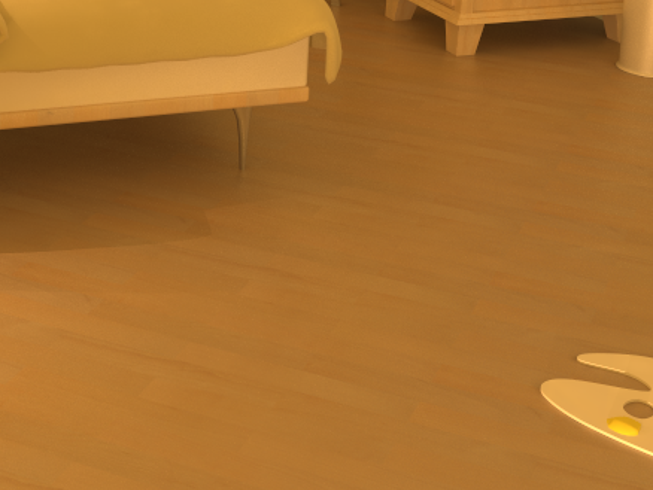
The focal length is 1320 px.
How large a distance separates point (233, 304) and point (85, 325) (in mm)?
271

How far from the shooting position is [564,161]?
3.14m

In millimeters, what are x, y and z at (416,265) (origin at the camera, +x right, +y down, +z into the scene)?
(171, 38, 2574)

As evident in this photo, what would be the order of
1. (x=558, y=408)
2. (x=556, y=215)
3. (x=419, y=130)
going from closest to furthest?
(x=558, y=408) < (x=556, y=215) < (x=419, y=130)

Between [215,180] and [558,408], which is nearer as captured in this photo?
[558,408]

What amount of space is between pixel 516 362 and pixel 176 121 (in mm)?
1271

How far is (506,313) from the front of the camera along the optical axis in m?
2.42

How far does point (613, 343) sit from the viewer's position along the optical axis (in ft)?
7.72

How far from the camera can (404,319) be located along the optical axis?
237 centimetres

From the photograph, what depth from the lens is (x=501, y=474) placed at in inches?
77.5

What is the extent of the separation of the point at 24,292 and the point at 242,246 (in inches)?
17.9

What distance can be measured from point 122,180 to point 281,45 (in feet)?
1.52

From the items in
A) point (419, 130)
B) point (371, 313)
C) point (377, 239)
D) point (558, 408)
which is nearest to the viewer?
point (558, 408)

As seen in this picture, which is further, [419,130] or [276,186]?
[419,130]

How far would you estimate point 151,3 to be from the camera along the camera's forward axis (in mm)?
2629

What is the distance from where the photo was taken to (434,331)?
234cm

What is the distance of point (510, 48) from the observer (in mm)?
3978

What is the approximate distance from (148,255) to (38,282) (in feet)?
0.76

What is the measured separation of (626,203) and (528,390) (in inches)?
34.5

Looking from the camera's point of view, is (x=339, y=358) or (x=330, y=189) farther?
(x=330, y=189)

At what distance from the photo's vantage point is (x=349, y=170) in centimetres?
300

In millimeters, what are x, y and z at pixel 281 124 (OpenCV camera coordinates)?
(-111, -297, 3247)

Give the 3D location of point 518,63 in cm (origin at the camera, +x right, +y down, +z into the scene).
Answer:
(55, -53, 384)
